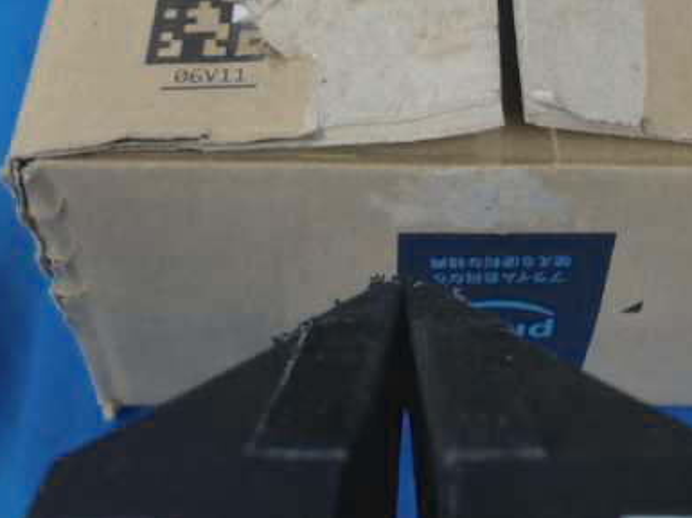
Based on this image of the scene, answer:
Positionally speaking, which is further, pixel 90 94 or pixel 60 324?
pixel 60 324

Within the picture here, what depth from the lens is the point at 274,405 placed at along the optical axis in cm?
11.1

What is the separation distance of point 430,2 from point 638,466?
17.9 centimetres

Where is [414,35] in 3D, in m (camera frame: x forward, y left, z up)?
(0.250, -0.015, 0.048)

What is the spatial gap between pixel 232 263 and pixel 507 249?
0.199ft

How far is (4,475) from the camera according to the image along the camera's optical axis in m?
0.311

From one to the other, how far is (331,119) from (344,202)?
18 mm

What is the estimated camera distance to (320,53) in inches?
9.82

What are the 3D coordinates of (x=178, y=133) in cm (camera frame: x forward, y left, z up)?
(23.5, 3.3, 2.5)

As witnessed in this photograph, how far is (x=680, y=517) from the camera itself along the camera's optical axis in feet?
0.281

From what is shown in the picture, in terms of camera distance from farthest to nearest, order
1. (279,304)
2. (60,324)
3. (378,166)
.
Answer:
(60,324)
(279,304)
(378,166)

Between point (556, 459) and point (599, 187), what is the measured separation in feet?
0.488

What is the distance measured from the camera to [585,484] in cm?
9.0

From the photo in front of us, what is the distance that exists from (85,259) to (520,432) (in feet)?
0.581

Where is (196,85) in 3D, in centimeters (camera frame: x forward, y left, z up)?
(24.5, 3.1, 3.6)

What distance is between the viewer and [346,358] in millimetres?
124

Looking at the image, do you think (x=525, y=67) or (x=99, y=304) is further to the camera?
(x=99, y=304)

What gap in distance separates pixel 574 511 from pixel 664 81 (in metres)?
0.171

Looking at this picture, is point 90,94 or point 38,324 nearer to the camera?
point 90,94

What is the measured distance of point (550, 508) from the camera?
0.287 ft

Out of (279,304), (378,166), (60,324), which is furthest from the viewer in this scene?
(60,324)

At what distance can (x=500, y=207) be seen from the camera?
24.3 cm

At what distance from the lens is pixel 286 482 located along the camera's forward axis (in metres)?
0.091
